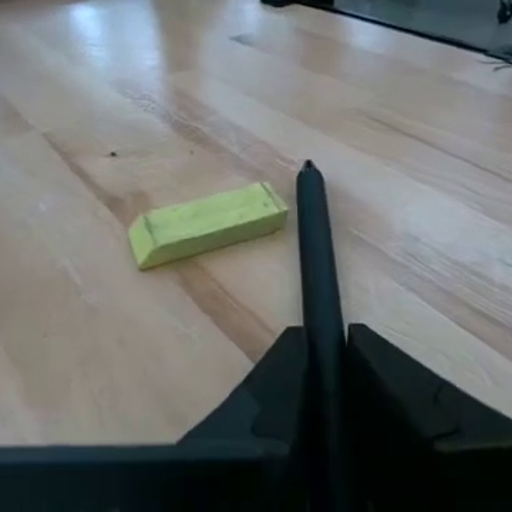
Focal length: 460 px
### what length is the small yellow-green eraser
Report lengths in cm. Leave out the unit.
5.0

